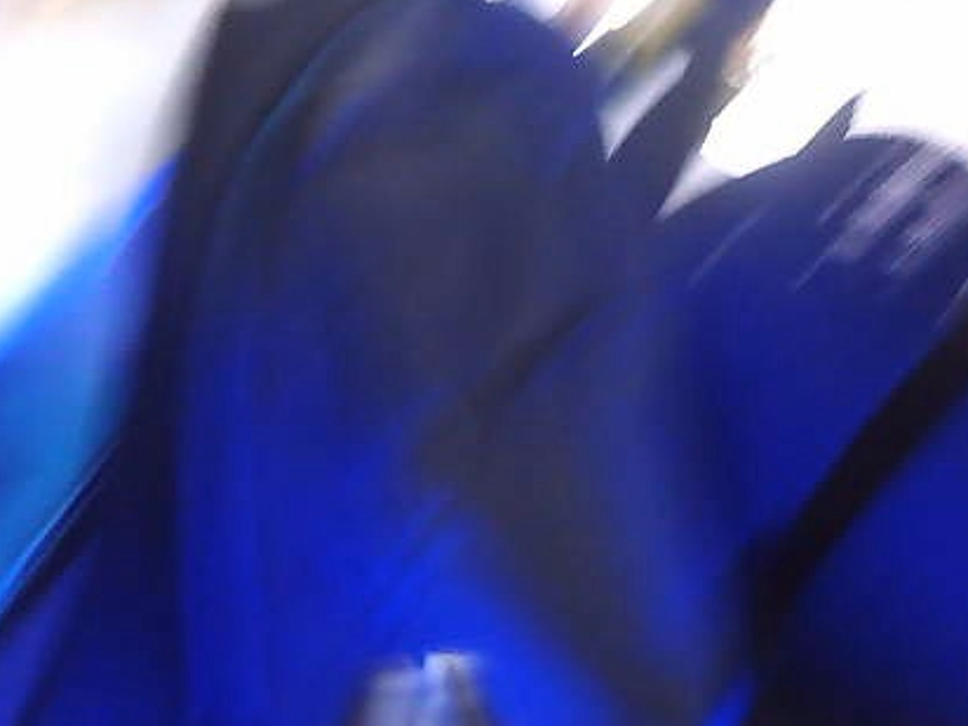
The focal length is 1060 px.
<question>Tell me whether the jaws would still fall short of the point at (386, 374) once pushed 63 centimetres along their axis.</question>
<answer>Nope</answer>
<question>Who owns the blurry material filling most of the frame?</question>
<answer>The photo can't tell me who owns it.</answer>
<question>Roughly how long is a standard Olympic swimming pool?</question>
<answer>An Olympic swimming pool is 50 metres long.</answer>
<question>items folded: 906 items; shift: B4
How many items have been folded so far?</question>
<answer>906 items</answer>
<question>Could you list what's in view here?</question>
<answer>Blurry blue material, dark bands, bright white background</answer>
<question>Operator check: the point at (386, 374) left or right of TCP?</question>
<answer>Left</answer>
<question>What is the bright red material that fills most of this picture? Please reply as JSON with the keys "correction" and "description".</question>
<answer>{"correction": "The material is blue, not red", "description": "blurry blue material with dark bands"}</answer>
